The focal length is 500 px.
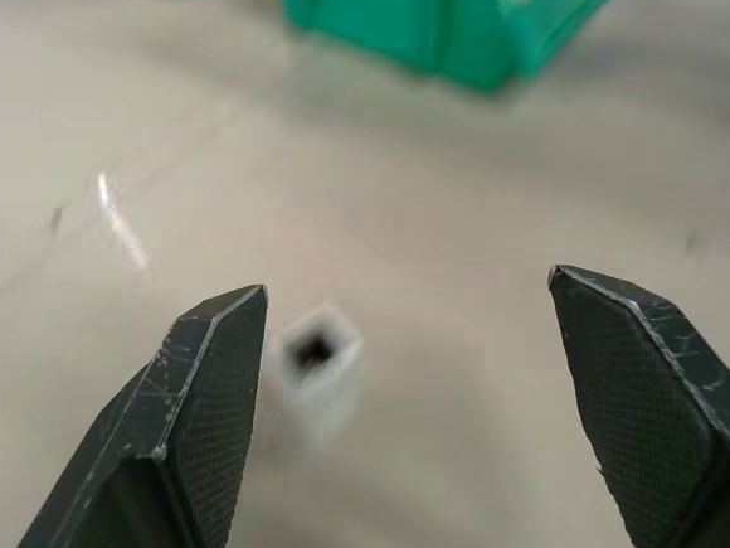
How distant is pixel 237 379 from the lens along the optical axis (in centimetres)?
8.1

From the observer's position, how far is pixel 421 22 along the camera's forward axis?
236 mm

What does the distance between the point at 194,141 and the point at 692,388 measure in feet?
0.78

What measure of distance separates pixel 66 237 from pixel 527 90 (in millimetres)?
229

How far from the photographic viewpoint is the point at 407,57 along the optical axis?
0.26 m

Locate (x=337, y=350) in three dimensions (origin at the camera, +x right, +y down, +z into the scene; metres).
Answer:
(-0.006, 0.018, 0.114)

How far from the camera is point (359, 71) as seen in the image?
10.86 inches

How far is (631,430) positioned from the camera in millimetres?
72

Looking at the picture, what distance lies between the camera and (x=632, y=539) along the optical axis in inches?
2.90

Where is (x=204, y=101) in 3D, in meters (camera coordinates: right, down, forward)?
(-0.088, -0.094, 0.269)

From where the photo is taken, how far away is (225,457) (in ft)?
0.24

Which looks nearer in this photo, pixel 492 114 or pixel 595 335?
pixel 595 335

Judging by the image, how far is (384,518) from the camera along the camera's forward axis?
0.11 metres

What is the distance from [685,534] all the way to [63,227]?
22.9 centimetres

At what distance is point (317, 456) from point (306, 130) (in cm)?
16.9

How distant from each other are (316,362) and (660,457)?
0.07 metres

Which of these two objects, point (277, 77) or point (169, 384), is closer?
point (169, 384)

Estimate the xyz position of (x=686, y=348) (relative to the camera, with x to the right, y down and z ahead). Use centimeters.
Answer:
(4.3, 1.0, 6.6)

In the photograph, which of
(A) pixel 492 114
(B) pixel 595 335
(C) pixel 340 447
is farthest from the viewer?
(A) pixel 492 114

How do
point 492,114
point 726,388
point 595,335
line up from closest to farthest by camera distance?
point 726,388 < point 595,335 < point 492,114

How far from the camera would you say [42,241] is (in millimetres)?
204

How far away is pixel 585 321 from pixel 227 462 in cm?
6.4

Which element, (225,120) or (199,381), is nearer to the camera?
(199,381)
